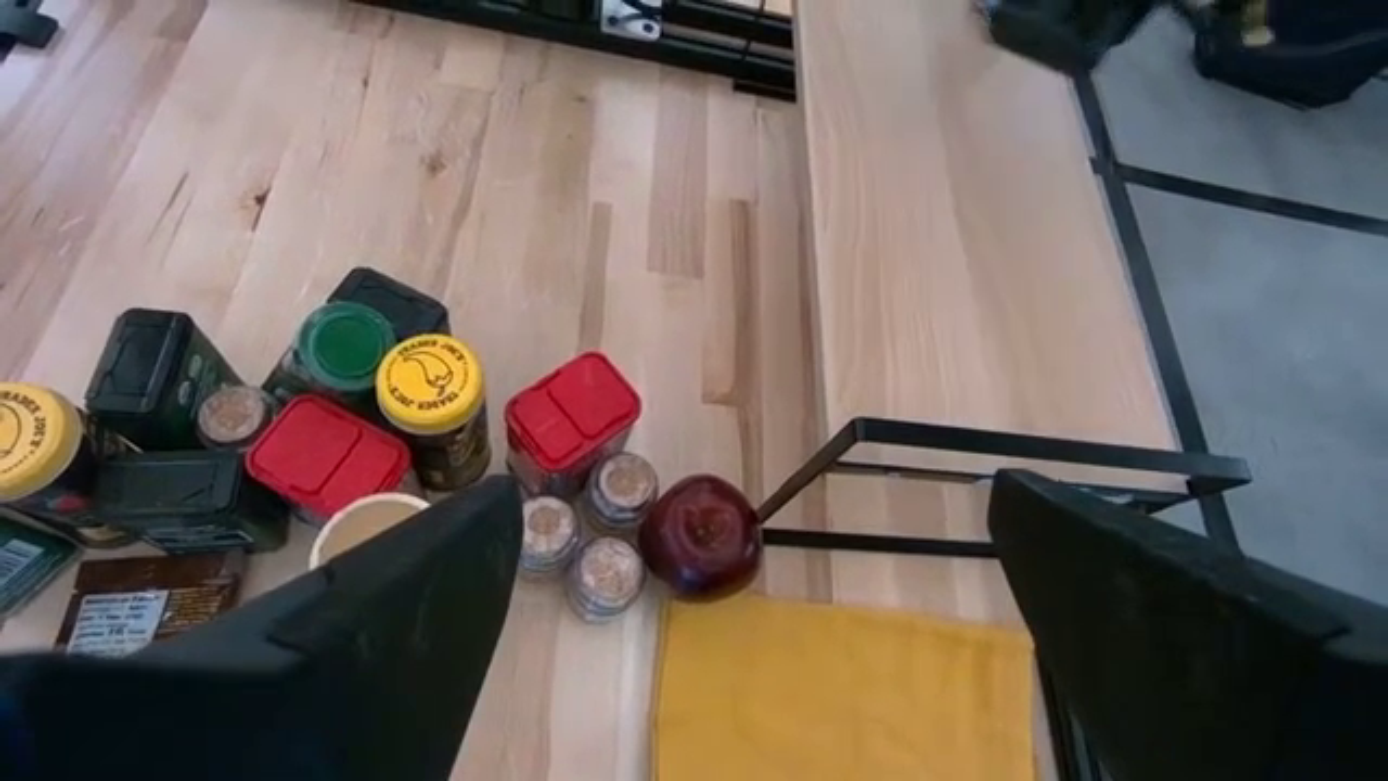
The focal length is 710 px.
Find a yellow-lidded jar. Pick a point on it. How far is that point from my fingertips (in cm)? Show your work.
Where the fingertips would meet: pixel (759, 507), depth ≈ 10.9 cm
Yellow-lidded jar: pixel (430, 389), depth ≈ 33.3 cm
Forward = object depth - fingertip depth = 33.3 - 10.9 = 22.4 cm
Right of the fingertips ≈ -13.4 cm
Down from the fingertips ≈ -1.8 cm
Distance = √(forward² + right² + down²) = √(22.4² + (-13.4)² + (-1.8)²) = 26.2 cm
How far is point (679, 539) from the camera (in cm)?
37.0
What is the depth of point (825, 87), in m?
0.430
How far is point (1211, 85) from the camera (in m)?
2.238
